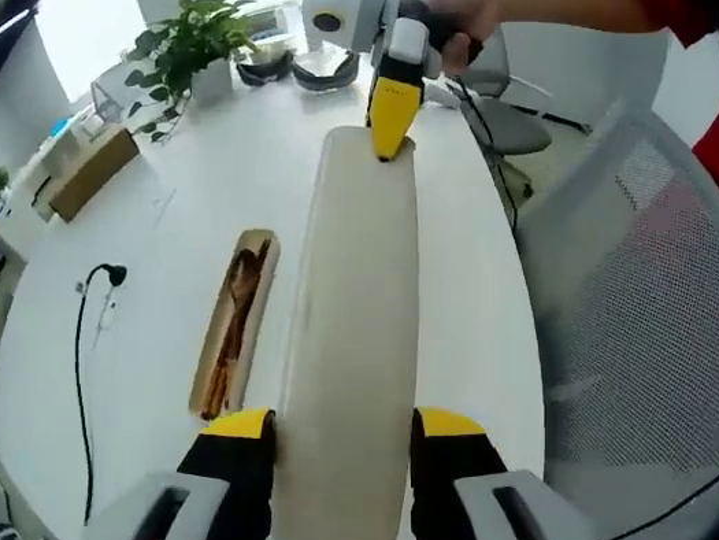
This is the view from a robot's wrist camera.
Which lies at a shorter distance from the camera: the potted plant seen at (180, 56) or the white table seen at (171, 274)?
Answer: white table
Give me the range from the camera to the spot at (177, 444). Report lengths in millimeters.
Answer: 229
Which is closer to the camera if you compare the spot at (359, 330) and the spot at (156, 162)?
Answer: spot at (359, 330)
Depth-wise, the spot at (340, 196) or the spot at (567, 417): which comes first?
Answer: spot at (340, 196)
